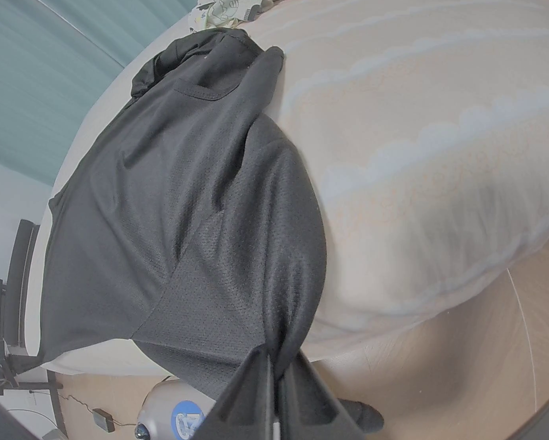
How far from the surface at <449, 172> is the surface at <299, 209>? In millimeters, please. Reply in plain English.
The vector from the surface at <299, 209> to the surface at <449, 172> has a length of 76 millimeters.
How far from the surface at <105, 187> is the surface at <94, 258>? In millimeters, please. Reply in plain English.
The vector from the surface at <94, 258> to the surface at <105, 187> has a length of 87 millimeters.
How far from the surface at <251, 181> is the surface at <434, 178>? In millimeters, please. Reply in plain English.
The vector from the surface at <434, 178> to the surface at <251, 181> has a length of 89 millimeters.
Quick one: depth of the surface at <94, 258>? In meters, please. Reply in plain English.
Relative to the camera, the surface at <94, 258> sits at a depth of 0.170 meters.
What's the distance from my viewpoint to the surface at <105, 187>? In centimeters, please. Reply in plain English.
The distance between the lens and the surface at <105, 187> is 20.2 centimeters.
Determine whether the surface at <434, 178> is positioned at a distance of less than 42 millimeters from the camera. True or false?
False.
